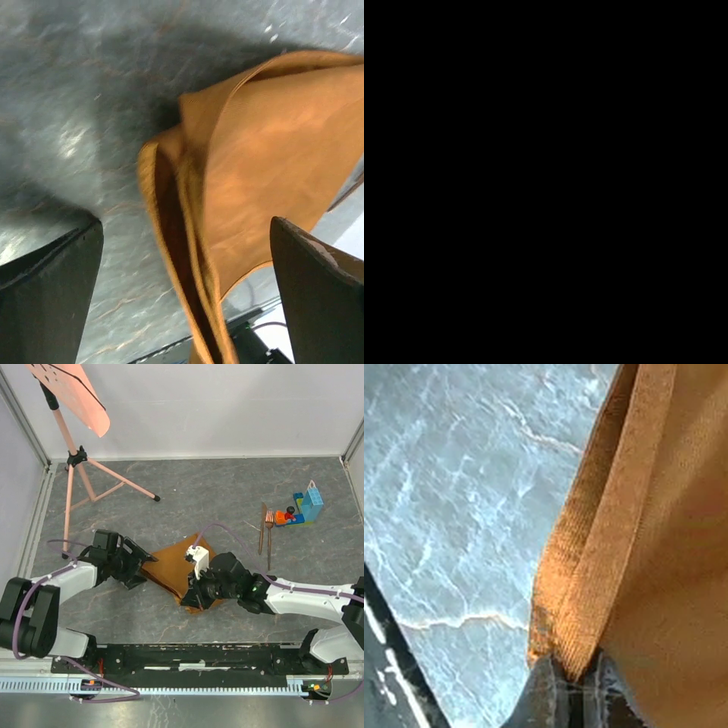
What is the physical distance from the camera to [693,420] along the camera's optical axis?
0.19 meters

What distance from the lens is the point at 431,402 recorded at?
270mm

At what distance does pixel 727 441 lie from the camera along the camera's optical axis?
188 millimetres

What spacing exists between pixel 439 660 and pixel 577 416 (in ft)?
0.32

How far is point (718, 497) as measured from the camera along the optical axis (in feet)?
0.63

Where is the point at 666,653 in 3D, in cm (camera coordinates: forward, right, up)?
(20.0, 3.3, -3.0)

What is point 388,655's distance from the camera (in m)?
0.27

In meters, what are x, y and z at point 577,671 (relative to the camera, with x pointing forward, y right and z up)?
(0.129, 0.006, -0.022)

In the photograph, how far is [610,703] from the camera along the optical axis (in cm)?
11.3

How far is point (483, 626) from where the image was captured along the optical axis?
0.823ft

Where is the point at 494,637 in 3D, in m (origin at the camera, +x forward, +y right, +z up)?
(0.249, -0.017, -0.031)

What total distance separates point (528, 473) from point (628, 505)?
10.9 centimetres

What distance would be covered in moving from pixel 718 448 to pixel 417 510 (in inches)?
4.83

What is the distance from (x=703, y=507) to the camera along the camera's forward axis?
19.2 cm

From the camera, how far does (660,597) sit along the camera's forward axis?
0.659ft
